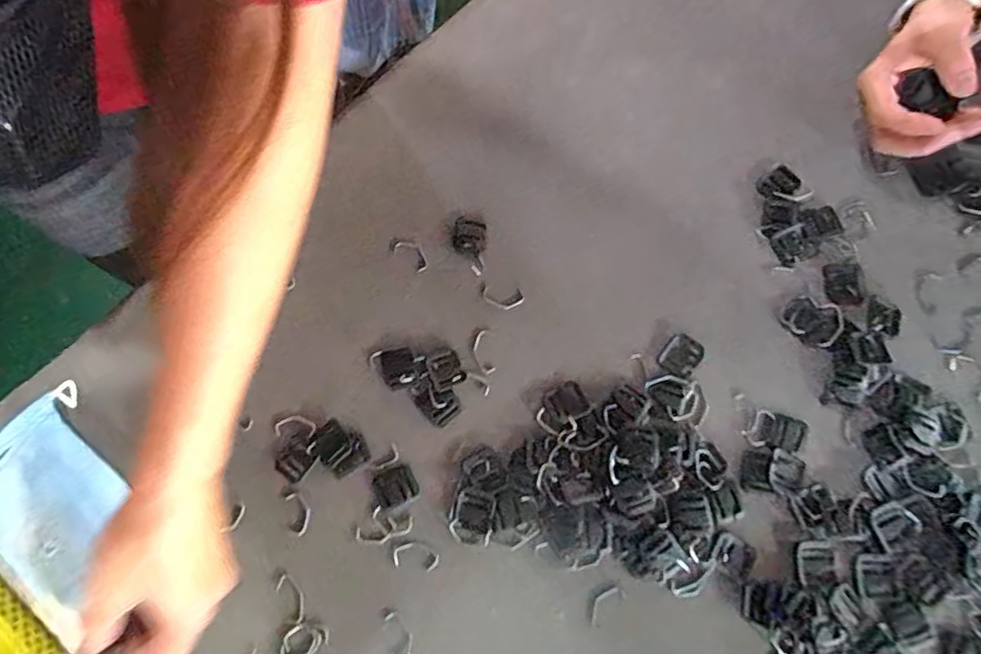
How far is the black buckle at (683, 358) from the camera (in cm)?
49.1
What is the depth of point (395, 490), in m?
0.469
